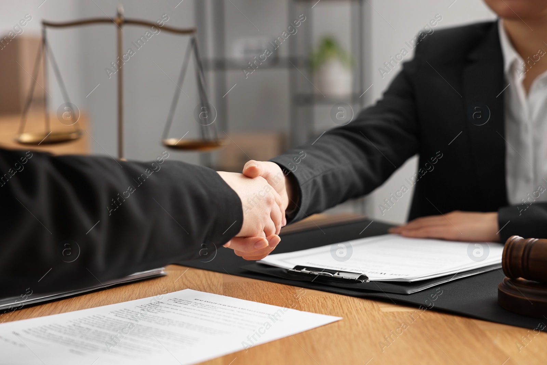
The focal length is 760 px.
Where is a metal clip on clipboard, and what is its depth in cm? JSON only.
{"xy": [330, 273], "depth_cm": 86.4}
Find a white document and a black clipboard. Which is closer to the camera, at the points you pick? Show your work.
White document: pixel (394, 257), depth ≈ 95.9 cm
Black clipboard: pixel (359, 278), depth ≈ 85.3 cm
Depths: 85.3 < 95.9
Answer: black clipboard
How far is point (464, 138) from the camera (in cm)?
128.9
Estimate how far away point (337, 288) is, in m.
0.844
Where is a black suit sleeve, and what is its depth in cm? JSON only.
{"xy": [356, 150], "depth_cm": 120.5}
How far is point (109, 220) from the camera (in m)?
0.675
